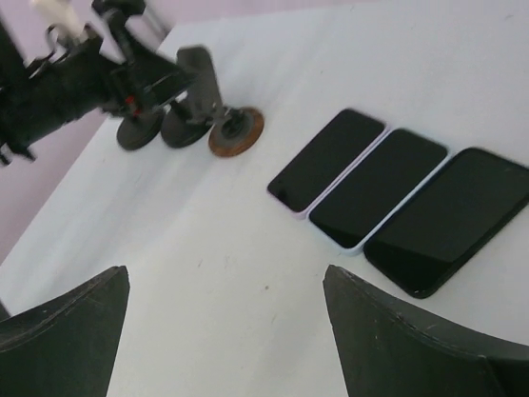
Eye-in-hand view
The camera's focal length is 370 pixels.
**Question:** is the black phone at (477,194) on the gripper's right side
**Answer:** yes

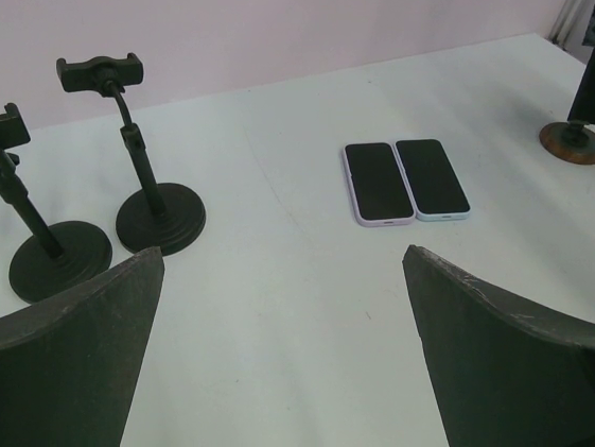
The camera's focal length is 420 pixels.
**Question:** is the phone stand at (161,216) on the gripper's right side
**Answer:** no

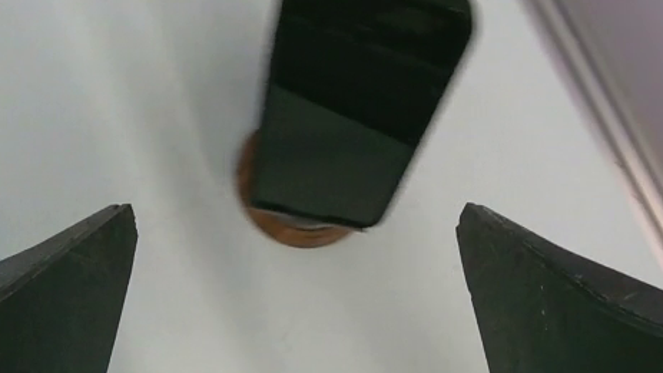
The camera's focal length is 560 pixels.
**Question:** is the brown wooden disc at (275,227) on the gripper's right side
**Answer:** no

